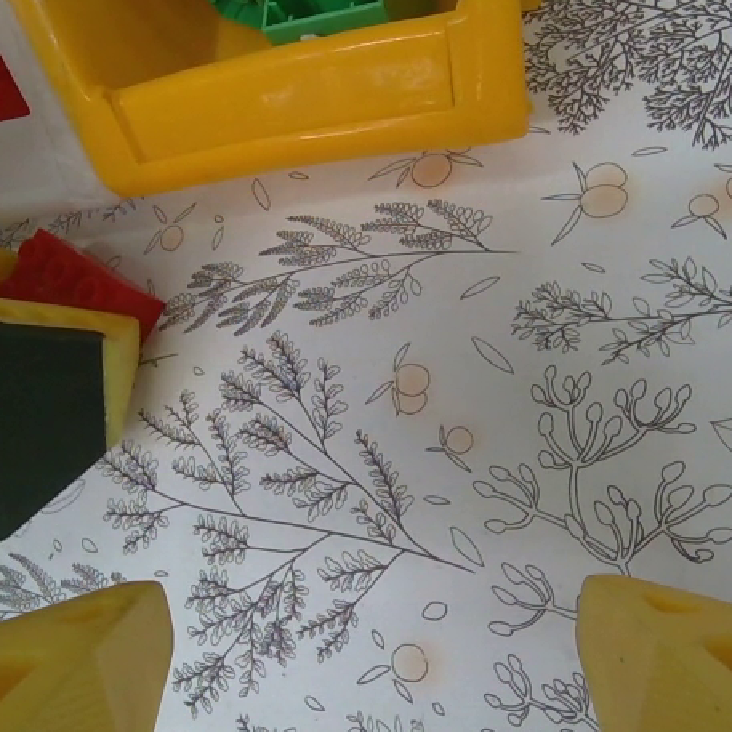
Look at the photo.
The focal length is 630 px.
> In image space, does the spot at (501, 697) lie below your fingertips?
Yes.
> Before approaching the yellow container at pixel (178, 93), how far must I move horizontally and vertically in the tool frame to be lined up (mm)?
left by 48 / up by 68
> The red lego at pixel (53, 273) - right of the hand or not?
No.
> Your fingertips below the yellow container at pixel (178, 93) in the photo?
Yes.
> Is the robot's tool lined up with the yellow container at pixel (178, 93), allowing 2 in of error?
No.
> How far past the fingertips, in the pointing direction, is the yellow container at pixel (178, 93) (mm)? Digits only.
103
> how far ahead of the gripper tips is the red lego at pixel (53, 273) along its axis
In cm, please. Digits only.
12.4
